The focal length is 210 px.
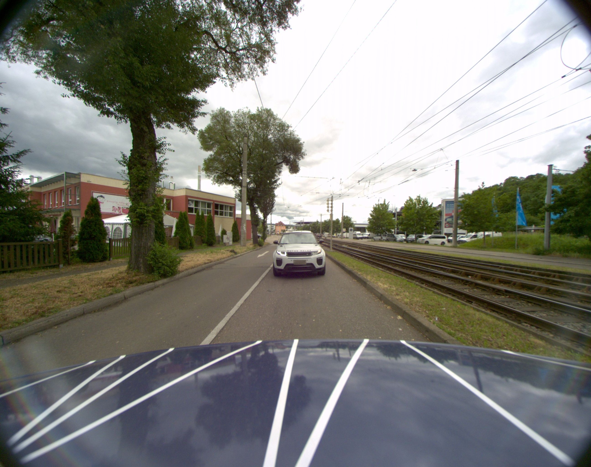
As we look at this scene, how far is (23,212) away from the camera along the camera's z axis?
7828 mm

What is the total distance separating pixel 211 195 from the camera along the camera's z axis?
96.6 feet

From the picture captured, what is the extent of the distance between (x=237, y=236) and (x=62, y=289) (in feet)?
79.4

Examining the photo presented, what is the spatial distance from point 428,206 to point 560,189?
19.1 m

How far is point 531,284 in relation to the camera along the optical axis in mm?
7709

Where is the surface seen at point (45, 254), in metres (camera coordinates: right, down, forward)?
(-9.27, 0.68, 7.67)

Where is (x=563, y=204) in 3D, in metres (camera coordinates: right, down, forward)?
(21.43, -2.52, 16.64)

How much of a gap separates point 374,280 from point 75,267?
12057 mm

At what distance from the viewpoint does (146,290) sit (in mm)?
5945

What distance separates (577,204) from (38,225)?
33006 millimetres

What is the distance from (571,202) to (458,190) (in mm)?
10979

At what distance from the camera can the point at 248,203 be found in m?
23.1

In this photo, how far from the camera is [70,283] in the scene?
6003mm

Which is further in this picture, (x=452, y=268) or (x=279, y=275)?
(x=452, y=268)

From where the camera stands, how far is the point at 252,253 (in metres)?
17.8

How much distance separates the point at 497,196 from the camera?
24.1m

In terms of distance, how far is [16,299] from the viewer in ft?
14.9

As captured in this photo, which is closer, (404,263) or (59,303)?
(59,303)

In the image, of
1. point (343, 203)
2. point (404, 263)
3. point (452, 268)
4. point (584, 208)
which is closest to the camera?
point (452, 268)

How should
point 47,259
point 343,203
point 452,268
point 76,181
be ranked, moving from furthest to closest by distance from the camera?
1. point 343,203
2. point 76,181
3. point 452,268
4. point 47,259

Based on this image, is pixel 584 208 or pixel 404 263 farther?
pixel 584 208

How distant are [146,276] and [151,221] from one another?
176cm

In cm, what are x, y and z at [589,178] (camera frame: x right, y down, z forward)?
(1721, -338, 1219)
